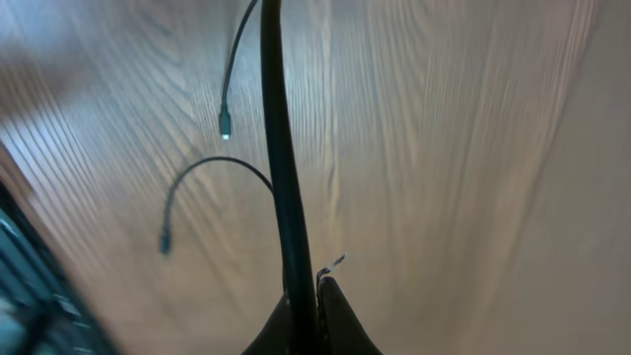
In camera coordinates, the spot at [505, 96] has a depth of 45.6 centimeters.
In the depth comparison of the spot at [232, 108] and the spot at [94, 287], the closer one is the spot at [232, 108].
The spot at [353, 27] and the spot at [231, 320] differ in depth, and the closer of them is the spot at [353, 27].
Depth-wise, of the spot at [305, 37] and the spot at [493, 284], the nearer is the spot at [305, 37].
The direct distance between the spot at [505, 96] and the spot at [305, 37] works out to 30.7 centimeters.
